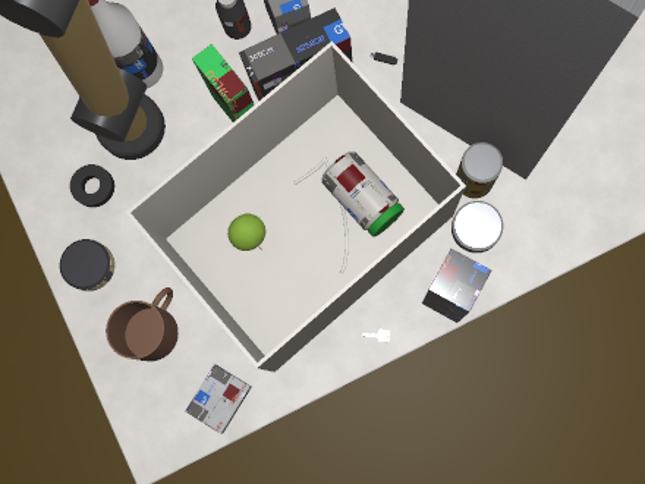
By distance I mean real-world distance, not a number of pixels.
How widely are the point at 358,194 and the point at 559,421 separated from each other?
910mm

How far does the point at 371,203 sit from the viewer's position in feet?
4.60

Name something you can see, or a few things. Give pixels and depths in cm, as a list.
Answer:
- box (223, 82): 135.1 cm
- can (477, 226): 143.4 cm
- bottle (125, 38): 136.3 cm

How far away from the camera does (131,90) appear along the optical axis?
4.523 feet

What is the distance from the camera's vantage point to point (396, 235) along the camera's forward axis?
4.832 feet

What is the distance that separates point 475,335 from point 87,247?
3.181ft

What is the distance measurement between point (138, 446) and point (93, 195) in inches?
16.86

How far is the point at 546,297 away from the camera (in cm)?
204.4

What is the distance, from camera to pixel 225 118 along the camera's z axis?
5.022 feet

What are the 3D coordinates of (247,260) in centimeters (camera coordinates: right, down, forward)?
(-12.8, 3.1, 148.1)

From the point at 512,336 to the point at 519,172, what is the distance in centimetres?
67.5

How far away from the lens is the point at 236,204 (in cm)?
149.9

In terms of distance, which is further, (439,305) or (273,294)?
(273,294)

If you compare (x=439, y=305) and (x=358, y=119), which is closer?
(x=439, y=305)

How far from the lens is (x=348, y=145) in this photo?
4.939ft

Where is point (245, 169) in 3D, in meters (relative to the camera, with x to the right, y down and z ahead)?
(-0.132, -0.125, 1.496)

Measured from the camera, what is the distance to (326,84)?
1434 mm
